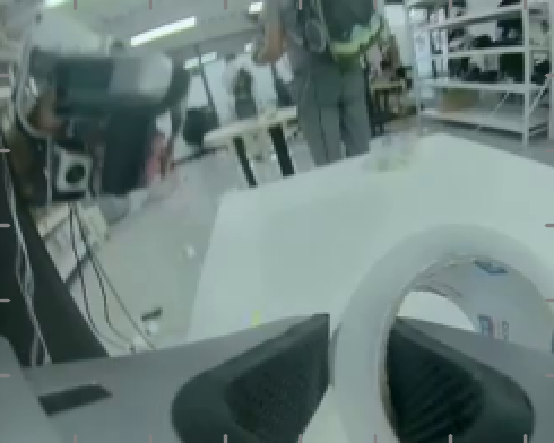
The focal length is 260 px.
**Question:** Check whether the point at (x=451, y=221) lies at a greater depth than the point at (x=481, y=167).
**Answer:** no

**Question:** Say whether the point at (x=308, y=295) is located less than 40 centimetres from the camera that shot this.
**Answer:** yes

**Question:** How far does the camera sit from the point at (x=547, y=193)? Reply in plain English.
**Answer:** Measured from the camera, the point at (x=547, y=193) is 20.7 centimetres away.

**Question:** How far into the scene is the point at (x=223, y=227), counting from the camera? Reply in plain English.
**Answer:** The range from the camera to the point at (x=223, y=227) is 45.4 centimetres.

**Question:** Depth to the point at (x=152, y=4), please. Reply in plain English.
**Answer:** The distance from the camera to the point at (x=152, y=4) is 288.7 centimetres.

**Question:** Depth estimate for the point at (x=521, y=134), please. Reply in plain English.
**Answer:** Seen from the camera, the point at (x=521, y=134) lies at a depth of 183.4 centimetres.

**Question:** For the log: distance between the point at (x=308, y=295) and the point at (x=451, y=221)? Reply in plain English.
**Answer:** The 3D distance between the point at (x=308, y=295) and the point at (x=451, y=221) comes to 18.6 centimetres.

